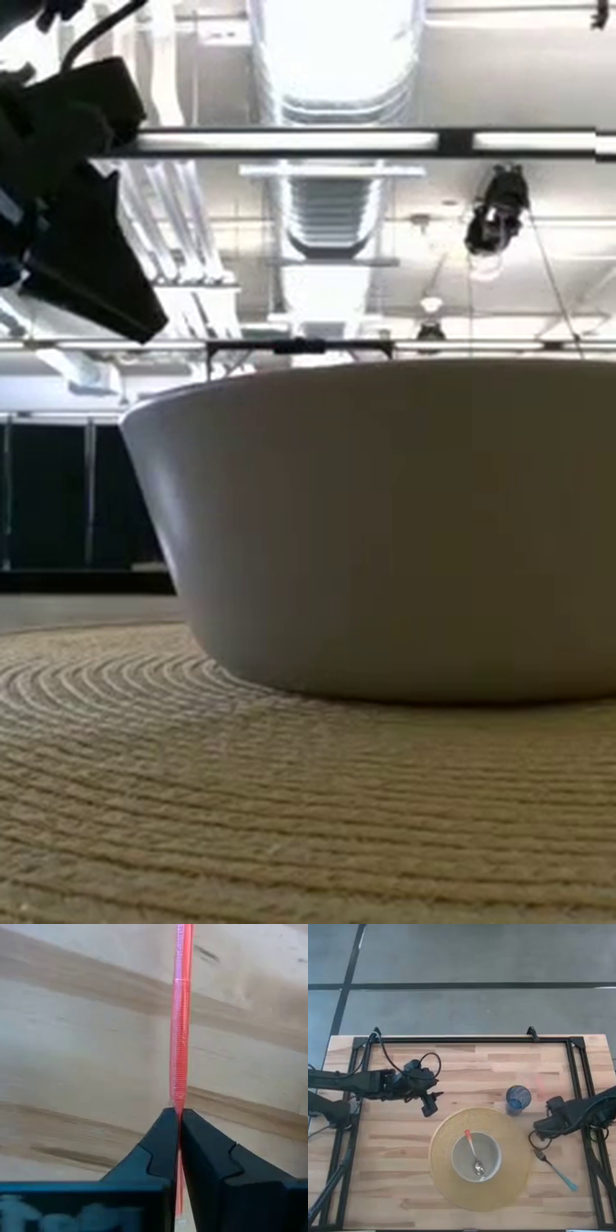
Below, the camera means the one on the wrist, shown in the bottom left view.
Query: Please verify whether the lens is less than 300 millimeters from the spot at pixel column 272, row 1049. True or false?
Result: true
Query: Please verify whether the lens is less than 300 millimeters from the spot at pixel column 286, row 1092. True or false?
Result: true
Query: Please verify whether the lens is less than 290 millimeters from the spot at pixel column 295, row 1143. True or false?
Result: true
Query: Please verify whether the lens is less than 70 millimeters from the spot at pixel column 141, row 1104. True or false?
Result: false
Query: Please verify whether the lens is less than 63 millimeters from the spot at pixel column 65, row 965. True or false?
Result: false
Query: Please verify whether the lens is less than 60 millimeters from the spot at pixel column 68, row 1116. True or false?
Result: false
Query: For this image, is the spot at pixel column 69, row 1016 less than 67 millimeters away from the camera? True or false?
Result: false
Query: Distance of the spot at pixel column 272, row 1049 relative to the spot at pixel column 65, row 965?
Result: About 108 millimeters, straight-line.
